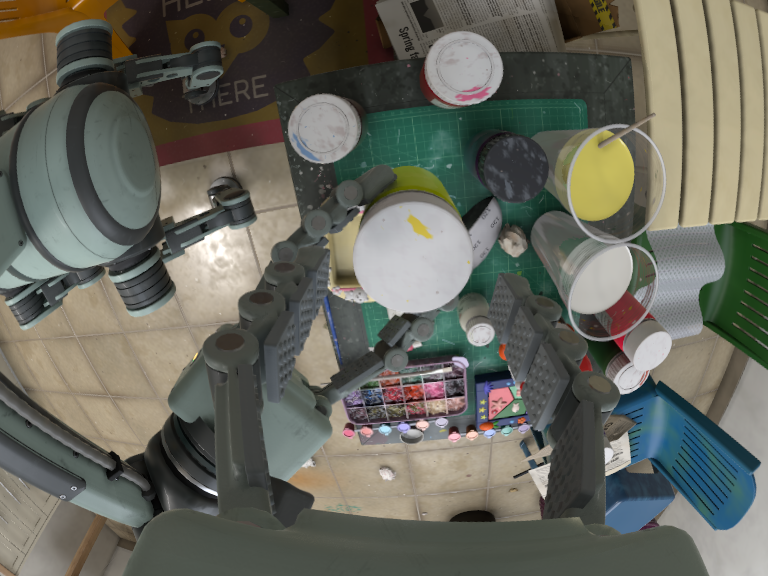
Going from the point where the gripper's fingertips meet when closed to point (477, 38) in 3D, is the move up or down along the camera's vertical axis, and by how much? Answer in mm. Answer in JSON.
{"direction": "up", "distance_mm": 201}

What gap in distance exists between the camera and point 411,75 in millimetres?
363

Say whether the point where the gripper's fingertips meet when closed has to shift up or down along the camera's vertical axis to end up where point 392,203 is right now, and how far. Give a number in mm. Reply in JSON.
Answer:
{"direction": "up", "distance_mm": 45}

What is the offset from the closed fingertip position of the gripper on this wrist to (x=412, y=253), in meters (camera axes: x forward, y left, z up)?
(0.033, -0.002, 0.022)

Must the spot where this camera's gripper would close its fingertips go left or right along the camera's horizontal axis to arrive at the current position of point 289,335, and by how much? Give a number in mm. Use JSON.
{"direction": "left", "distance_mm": 39}

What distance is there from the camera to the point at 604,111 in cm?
36.2

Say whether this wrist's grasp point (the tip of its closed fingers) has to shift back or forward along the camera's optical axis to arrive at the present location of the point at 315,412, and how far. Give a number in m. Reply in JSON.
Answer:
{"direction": "forward", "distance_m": 0.047}

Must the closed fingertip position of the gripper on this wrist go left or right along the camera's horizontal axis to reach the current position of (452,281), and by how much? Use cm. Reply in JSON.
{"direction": "right", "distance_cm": 2.3}

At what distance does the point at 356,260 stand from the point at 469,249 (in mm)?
56

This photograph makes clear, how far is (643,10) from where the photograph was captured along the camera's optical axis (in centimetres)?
28.0

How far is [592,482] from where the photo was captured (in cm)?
6.2

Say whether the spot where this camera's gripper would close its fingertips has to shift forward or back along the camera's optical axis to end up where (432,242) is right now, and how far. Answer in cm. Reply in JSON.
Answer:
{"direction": "forward", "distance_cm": 3.0}

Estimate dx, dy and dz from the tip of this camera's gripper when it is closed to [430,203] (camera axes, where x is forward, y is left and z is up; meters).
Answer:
(0.022, -0.010, 0.044)

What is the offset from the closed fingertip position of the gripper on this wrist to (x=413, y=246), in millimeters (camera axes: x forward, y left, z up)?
(32, -3, 25)

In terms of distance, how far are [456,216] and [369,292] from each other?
59mm

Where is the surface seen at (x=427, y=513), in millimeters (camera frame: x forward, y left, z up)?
(1435, -191, -989)

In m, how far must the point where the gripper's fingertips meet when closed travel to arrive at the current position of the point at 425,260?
0.040

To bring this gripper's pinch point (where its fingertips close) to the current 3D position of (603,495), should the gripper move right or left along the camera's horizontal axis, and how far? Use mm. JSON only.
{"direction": "right", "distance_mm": 38}

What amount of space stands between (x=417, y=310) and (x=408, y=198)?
2.32 inches

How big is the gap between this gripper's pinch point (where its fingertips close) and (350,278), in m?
0.310
